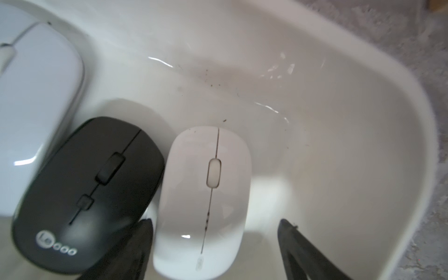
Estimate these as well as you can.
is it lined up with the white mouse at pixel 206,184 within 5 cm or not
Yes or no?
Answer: yes
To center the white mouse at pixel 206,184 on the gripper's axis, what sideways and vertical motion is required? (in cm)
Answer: It's 0.6 cm left and 2.6 cm up.
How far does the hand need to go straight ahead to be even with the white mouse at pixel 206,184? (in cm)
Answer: Around 0.6 cm to go.
